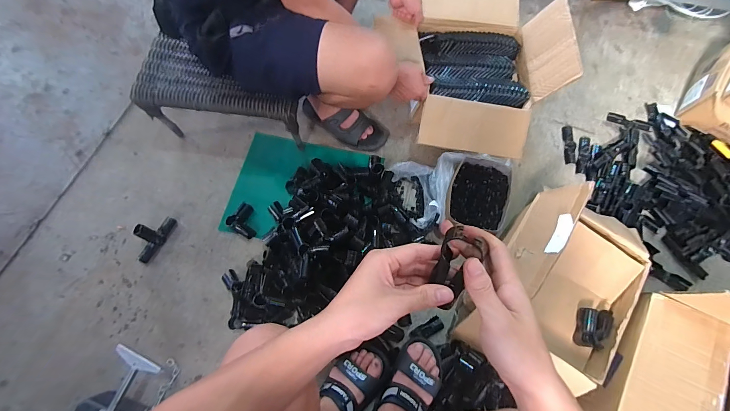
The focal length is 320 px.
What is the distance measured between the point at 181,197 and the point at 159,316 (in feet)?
1.031

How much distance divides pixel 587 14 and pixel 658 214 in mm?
764

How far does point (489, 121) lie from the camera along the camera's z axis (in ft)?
2.904

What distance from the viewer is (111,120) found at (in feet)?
3.178

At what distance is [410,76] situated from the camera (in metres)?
0.801

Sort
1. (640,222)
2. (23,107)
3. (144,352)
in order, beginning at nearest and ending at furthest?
(144,352) < (640,222) < (23,107)

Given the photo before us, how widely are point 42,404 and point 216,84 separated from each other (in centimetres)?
83.0

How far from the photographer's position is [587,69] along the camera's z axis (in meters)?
1.066

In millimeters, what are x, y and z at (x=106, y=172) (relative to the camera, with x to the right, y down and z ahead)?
(-744, -96, 920)

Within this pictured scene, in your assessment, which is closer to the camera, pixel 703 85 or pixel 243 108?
pixel 243 108

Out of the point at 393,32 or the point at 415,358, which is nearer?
the point at 415,358

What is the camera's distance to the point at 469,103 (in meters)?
0.874

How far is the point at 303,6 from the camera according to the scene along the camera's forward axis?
0.603m

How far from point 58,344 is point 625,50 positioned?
1.873 metres

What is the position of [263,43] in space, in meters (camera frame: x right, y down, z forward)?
(-0.196, -0.313, 0.616)

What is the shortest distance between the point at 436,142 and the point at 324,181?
12.81 inches

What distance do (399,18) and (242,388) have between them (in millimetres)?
991

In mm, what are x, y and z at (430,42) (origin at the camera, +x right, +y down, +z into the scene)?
(195, -488, 955)

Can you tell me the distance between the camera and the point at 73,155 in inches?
36.88

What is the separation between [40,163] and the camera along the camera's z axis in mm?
922

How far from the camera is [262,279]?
2.481ft

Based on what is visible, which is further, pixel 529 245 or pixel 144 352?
pixel 144 352

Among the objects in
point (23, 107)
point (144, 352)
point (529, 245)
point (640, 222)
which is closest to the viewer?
point (529, 245)
